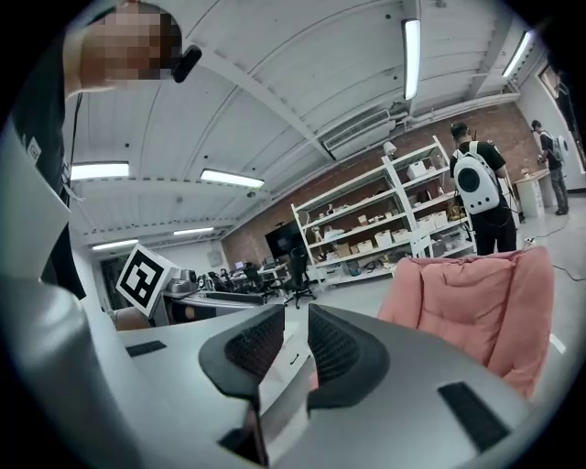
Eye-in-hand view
> What depth would a depth sensor at the camera report for the surface at (402, 174) (metres)?
About 2.23 m.
> Can you tell how far the surface at (282, 233) is from the camera (metres)?
About 3.72 m.
> Is the camera more than 5 m away from the surface at (391, 203)? Reply YES or NO.
NO.
> What's the additional depth of the surface at (198, 213) compared with the surface at (277, 113) (metres)?
About 2.37 m.
> Which is nearer to us in this shot, the surface at (295, 165) or the surface at (273, 263)?
The surface at (295, 165).
> distance the surface at (277, 113) and the surface at (295, 165)
[metres]
About 1.74 m.
